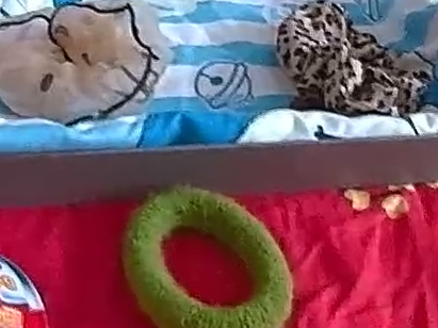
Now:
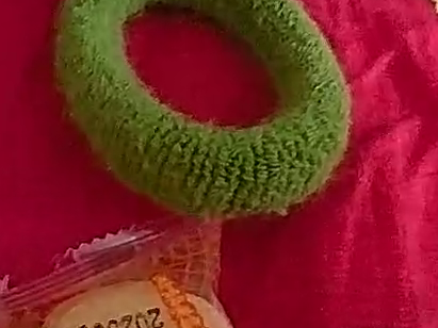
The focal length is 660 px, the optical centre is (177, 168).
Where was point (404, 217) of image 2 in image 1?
out of view
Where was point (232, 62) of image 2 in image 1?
[226, 262]
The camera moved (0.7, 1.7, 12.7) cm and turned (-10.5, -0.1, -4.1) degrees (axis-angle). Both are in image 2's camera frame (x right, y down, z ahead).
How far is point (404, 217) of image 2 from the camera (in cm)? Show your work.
Same point in image 1: out of view, so can't triangulate
Estimated depth ≈ 14.7 cm
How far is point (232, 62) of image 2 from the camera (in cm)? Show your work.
Same point in image 1: (226, 262)
Lens distortion: small
Corrected for the turn = (226, 262) rotated by (10.5, 0.1, 4.1) degrees = (224, 144)
Disparity in y = 144 − 62 = 82 px
Pixels from centre = 144 − 168 = -24 px
Depth = (focal length × move down − pixels from centre × move ahead) / disparity = (660 × 1.7 − (-24) × 12.7) / 82 = (1122 − (-304.8)) / 82 = 1426.8 / 82 = 17.4 cm
